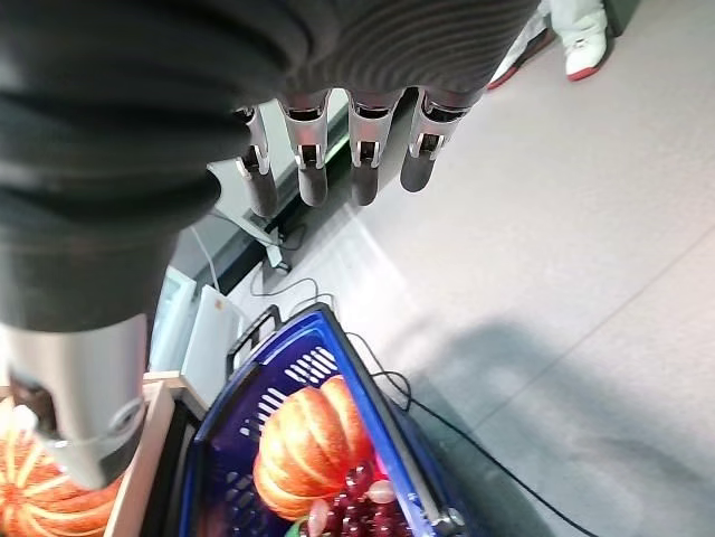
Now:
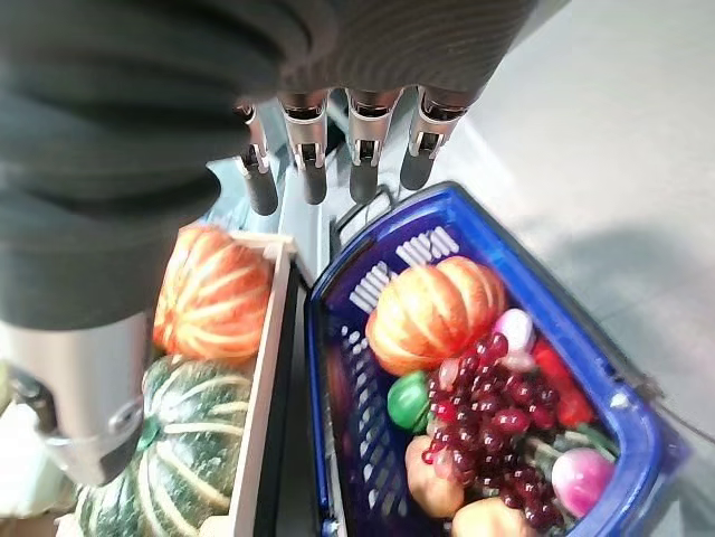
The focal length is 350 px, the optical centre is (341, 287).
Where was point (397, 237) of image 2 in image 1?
[278, 363]
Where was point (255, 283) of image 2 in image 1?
hidden
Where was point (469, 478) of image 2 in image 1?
out of view
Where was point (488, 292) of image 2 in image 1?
hidden
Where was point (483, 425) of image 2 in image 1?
out of view
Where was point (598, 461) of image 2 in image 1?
out of view
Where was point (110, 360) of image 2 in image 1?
on the gripper
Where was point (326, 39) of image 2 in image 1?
on the gripper
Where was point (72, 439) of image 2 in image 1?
on the gripper
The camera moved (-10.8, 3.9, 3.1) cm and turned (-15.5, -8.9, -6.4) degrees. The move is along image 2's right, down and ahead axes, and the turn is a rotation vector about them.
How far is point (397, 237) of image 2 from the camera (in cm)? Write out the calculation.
Match in image 1: (278, 363)
Lens distortion: small
Corrected for the turn = (278, 363) rotated by (15.5, 8.9, 6.4) degrees = (331, 262)
Disparity in x = 331 - 397 = -66 px
Pixels from centre = 331 - 341 = -10 px
Depth = (focal length × move right - pixels from centre × move ahead) / disparity = (350 × (-10.8) - (-10) × 3.1) / (-66) = (-3780 - (-31)) / (-66) = -3749 / (-66) = 56.8 cm
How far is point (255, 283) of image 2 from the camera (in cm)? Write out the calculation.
Match in image 1: hidden, so can't triangulate
Estimated depth ≈ 49.7 cm
